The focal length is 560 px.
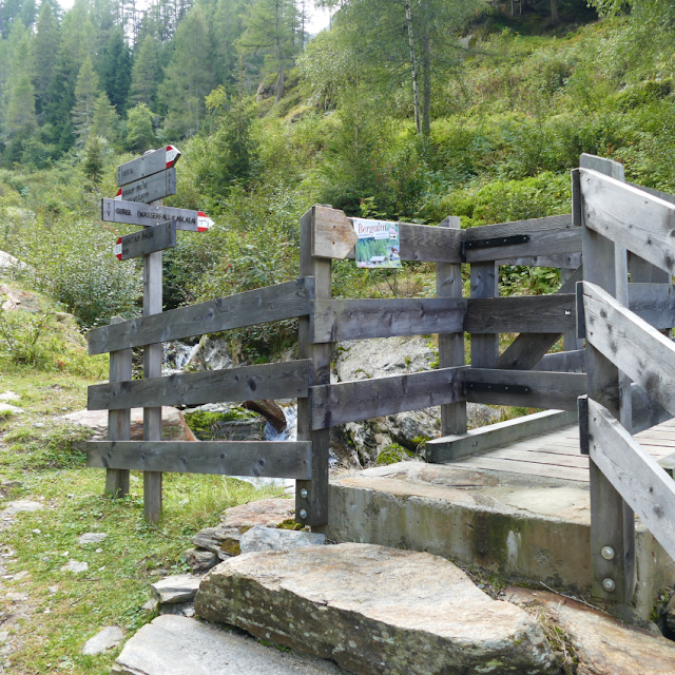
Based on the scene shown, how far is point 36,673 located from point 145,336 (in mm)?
2330

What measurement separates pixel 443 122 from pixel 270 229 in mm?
9627

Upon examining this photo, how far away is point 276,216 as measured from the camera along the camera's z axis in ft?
38.2

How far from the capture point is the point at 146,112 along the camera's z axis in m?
48.6

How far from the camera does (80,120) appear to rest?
56.8m

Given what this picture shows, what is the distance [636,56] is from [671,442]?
12586mm

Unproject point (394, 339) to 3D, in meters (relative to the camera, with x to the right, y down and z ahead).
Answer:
(0.80, 0.02, 7.76)

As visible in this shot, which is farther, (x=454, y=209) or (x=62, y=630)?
(x=454, y=209)

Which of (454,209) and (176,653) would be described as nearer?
(176,653)

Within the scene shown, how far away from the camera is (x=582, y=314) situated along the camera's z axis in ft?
7.02

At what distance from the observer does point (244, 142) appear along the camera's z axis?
17609 millimetres

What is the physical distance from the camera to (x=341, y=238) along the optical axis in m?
3.07

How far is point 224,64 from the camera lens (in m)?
55.6

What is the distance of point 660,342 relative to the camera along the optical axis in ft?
5.57

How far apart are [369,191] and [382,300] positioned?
8.90 m

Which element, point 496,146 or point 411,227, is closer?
point 411,227

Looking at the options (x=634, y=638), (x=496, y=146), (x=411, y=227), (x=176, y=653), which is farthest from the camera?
(x=496, y=146)

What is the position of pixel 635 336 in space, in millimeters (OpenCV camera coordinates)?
(975, -2, 1827)

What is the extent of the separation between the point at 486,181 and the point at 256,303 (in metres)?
11.3

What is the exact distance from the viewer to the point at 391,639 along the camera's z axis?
1893 millimetres

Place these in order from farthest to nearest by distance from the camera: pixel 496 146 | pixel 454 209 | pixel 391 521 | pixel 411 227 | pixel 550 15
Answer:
pixel 550 15
pixel 496 146
pixel 454 209
pixel 411 227
pixel 391 521

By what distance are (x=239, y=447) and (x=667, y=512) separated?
235 cm

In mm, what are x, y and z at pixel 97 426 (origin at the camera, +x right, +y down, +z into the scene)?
(-2834, 1052, 6594)
